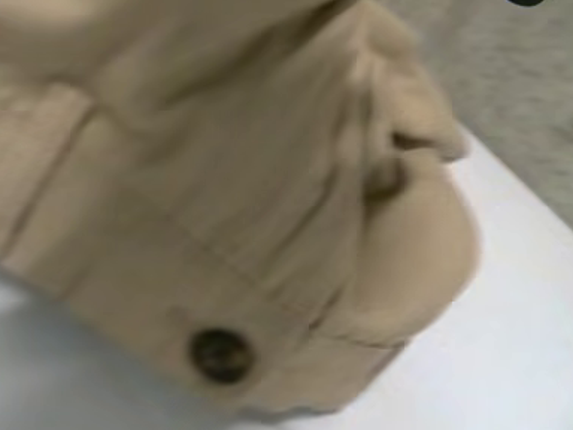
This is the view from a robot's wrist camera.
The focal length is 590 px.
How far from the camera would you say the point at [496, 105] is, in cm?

around 62.7 centimeters

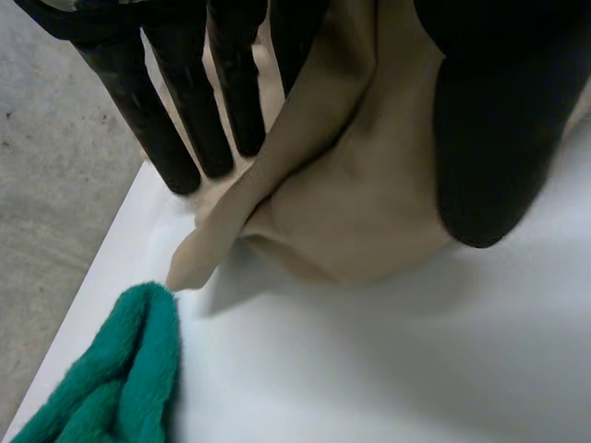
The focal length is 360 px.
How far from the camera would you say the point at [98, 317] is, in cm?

around 36.3 centimeters

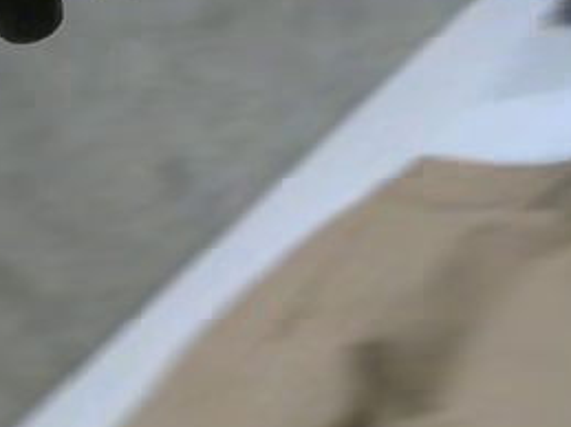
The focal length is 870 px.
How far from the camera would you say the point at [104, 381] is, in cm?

around 65.0 centimeters

